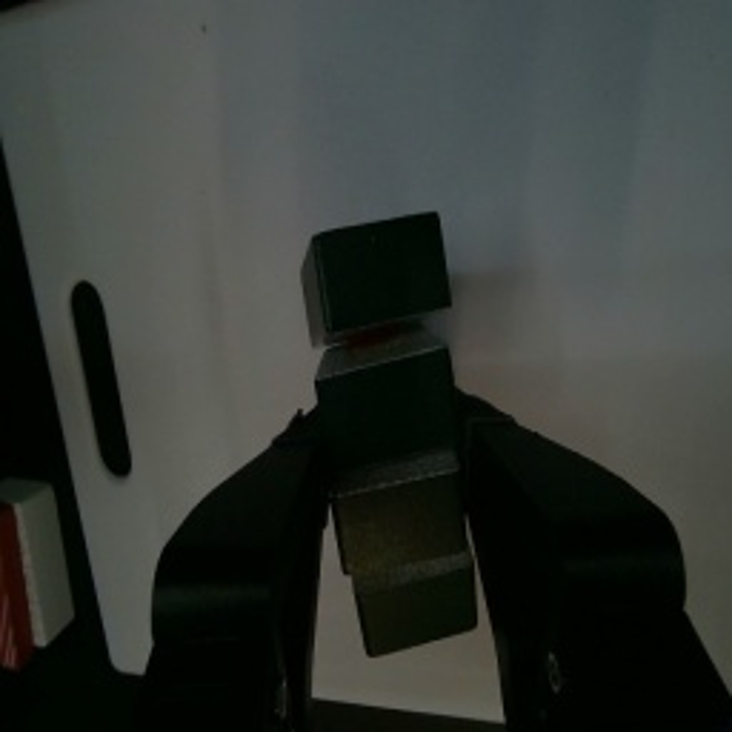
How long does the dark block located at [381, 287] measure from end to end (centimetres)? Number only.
3.2
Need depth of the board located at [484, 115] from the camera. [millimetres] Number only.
168
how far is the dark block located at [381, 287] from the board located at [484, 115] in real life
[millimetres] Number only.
89
